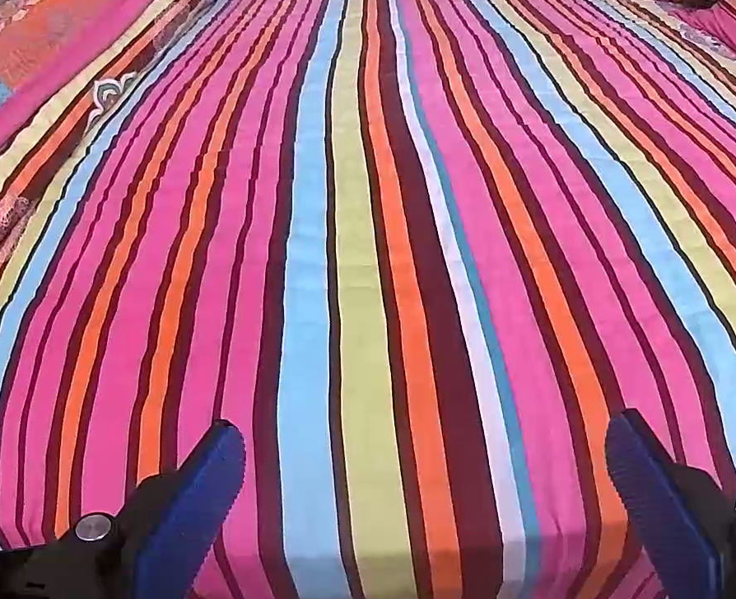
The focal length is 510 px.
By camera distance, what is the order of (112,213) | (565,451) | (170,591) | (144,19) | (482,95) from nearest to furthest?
(170,591) → (565,451) → (112,213) → (482,95) → (144,19)

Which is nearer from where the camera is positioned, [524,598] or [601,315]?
[524,598]

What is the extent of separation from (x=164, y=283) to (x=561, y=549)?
0.34m

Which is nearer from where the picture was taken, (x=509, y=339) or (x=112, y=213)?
(x=509, y=339)

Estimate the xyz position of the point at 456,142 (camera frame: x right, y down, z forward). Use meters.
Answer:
(0.085, -0.154, 0.473)

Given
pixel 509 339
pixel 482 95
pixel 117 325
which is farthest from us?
pixel 482 95

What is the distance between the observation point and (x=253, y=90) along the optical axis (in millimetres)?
600

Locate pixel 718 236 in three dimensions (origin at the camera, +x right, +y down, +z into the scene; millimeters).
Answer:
(300, -54, 358)

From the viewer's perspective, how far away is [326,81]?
59.0cm

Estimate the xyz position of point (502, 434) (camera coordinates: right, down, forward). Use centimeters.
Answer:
(7.5, 7.7, 27.3)

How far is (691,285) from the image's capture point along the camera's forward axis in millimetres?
326

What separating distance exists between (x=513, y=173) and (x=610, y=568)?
13.13 inches

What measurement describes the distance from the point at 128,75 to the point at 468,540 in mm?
768

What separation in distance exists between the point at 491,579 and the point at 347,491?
0.317ft

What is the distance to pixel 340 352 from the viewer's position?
320 mm

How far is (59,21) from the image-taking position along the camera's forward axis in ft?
2.05

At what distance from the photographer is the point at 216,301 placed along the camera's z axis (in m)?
0.36

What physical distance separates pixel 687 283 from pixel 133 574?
15.22 inches

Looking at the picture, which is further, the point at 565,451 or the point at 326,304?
the point at 326,304

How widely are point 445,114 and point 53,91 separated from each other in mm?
525

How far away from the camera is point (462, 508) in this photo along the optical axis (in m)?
0.25

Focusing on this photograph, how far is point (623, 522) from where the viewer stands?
0.777 ft

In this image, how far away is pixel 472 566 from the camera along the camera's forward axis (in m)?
0.25
